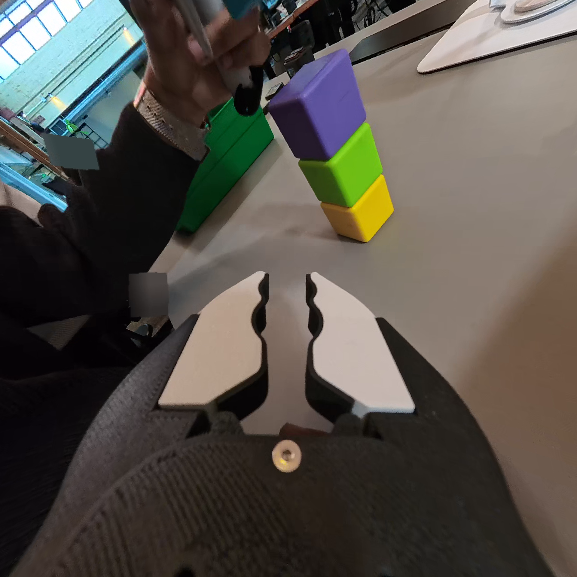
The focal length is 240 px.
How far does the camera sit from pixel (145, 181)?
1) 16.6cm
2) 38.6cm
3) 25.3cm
3) 25.3cm
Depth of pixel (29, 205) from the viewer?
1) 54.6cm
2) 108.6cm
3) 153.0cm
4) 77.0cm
4) 77.0cm
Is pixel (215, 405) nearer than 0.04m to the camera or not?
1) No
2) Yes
1) No
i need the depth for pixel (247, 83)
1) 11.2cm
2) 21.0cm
2) 21.0cm
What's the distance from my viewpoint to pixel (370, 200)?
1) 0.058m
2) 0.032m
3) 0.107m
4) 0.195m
4) 0.195m
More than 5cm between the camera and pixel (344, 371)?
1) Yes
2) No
1) Yes
